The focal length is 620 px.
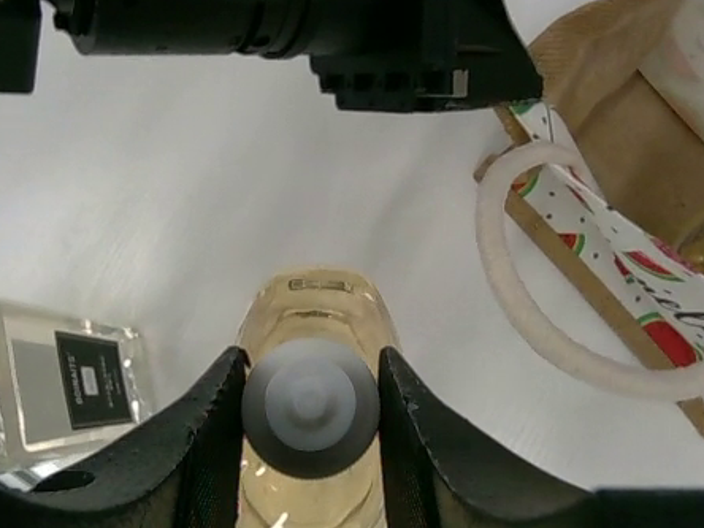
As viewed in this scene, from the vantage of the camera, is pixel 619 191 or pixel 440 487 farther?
pixel 619 191

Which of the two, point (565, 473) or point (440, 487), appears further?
point (565, 473)

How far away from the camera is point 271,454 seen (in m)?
0.127

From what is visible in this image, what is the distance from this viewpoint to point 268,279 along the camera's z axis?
413 millimetres

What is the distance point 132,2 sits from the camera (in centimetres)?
16.8

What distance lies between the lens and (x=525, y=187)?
0.391m

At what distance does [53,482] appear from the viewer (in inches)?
2.83

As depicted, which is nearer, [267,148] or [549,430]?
[549,430]

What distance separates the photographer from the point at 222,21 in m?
0.189

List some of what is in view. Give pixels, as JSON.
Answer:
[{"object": "cream rope handle", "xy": [522, 308]}]

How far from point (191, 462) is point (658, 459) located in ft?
1.233

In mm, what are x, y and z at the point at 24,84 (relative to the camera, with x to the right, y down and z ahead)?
(-94, -52, 175)

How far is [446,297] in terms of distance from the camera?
406mm

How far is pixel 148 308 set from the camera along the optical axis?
16.28 inches

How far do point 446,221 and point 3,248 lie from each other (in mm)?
308

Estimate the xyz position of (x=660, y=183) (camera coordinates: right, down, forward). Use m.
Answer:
(0.199, -0.052, 0.407)

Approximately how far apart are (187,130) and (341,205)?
4.84 inches

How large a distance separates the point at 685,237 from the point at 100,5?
369mm
